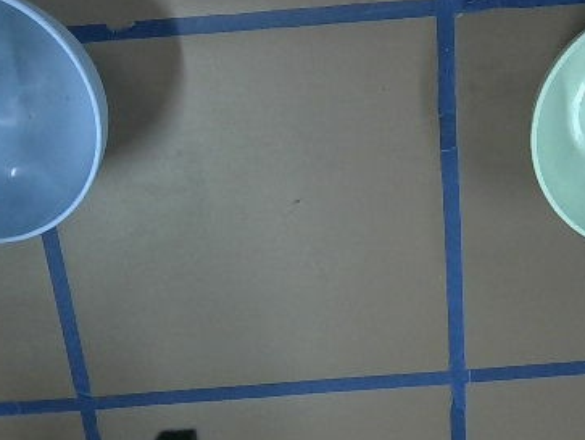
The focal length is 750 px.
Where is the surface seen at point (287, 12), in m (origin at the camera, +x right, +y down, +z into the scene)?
(-0.003, -0.117, 0.418)

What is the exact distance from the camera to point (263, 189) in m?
0.457

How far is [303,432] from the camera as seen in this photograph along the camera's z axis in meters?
0.515

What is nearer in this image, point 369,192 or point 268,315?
point 369,192

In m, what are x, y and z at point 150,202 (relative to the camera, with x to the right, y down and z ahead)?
(-0.085, -0.011, 0.466)

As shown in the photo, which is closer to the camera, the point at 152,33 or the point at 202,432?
the point at 152,33

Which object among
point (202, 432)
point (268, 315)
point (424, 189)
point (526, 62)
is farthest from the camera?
point (202, 432)

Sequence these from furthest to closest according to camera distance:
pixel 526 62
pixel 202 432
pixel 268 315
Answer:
pixel 202 432, pixel 268 315, pixel 526 62

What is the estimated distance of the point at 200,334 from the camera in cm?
49.5

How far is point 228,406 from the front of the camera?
513 millimetres

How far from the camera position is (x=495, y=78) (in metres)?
0.422

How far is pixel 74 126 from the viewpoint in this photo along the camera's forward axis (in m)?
0.434

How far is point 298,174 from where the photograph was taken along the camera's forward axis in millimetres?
452

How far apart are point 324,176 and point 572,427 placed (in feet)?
0.797

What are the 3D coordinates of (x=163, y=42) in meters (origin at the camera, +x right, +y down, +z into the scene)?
(-0.073, -0.101, 0.431)

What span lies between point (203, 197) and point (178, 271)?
5.2 cm

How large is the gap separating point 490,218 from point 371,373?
130mm

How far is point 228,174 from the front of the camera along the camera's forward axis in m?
0.455

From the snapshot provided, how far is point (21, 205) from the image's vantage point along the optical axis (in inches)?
16.88

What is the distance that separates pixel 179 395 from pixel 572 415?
262mm

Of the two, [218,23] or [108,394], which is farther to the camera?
[108,394]

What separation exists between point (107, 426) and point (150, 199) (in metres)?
0.166

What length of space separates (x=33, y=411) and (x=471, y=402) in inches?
11.45
